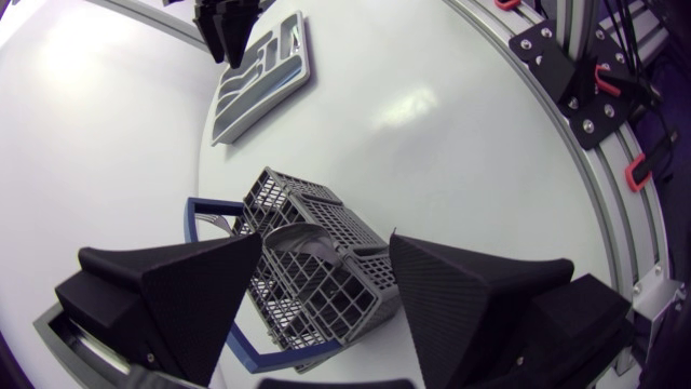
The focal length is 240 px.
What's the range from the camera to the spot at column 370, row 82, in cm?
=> 38.5 centimeters
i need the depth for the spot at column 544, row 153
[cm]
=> 20.5 centimeters
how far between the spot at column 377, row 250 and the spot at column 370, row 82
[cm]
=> 26.7 centimeters
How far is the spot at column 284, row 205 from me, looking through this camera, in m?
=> 0.271 meters
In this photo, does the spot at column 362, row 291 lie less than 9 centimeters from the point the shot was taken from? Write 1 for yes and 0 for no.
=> 0
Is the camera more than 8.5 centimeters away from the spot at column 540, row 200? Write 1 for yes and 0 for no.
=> 1
